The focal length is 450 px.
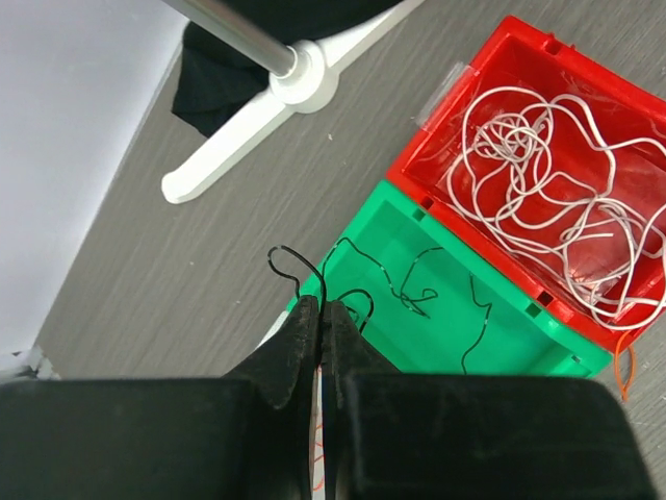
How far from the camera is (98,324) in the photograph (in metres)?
0.550

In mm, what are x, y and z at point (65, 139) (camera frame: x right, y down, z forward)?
(-286, -118, 471)

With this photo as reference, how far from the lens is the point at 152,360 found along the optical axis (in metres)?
0.508

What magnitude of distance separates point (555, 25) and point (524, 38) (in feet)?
0.291

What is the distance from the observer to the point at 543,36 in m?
0.255

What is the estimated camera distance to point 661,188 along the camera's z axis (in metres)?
0.290

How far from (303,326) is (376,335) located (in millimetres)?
272

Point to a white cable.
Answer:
(551,208)

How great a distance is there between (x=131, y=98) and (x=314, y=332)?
0.482 meters

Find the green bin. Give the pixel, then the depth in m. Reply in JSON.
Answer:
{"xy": [435, 340], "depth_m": 0.361}

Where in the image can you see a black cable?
(311,267)

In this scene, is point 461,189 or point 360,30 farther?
point 360,30

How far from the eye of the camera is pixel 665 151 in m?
0.249

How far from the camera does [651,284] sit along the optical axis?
0.255m

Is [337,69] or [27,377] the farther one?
[27,377]

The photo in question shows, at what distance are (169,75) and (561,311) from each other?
448 mm

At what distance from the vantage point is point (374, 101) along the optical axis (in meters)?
0.383

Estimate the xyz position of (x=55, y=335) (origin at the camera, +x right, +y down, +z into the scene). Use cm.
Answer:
(-37.1, 11.5, 58.9)

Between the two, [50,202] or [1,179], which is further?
[50,202]

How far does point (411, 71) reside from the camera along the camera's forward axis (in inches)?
14.50
